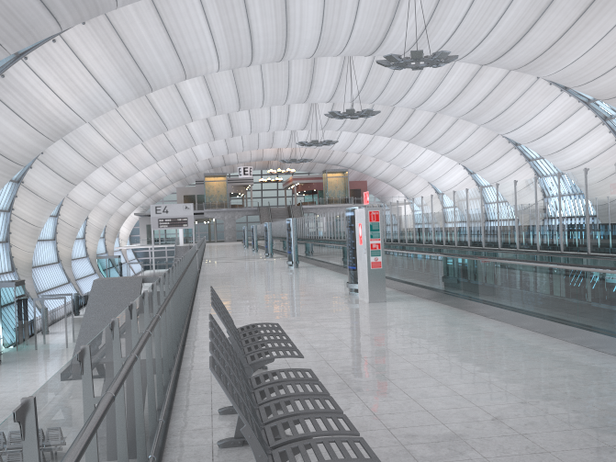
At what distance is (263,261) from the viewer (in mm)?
38979

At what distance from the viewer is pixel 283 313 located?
14.3 m

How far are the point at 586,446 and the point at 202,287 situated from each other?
17.9 m

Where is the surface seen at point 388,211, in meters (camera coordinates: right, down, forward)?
(2.60, -0.62, 26.08)

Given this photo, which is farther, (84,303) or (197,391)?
(84,303)

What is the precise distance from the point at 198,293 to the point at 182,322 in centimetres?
744

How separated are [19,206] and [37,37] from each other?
33.7 m

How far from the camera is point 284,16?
42.5m

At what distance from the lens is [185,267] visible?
1400cm

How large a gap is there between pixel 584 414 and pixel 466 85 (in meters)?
59.0

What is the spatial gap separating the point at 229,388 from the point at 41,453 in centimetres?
144

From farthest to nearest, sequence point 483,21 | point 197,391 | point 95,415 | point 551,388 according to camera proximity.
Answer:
1. point 483,21
2. point 197,391
3. point 551,388
4. point 95,415

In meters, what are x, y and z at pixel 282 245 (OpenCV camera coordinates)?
(-1.49, 0.86, 47.69)

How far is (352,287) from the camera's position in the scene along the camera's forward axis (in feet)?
56.5

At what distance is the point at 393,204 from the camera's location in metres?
25.4

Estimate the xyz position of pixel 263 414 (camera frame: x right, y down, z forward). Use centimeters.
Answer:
(-25, 104, 462)

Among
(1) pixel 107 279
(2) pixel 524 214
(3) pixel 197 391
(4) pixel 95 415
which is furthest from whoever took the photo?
(1) pixel 107 279

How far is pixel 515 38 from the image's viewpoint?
4571 centimetres

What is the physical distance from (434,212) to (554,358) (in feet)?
41.1

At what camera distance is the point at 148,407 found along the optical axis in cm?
592

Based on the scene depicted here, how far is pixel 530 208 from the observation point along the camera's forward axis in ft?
47.7

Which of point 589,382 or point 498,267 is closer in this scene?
point 589,382

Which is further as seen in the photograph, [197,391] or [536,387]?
[197,391]
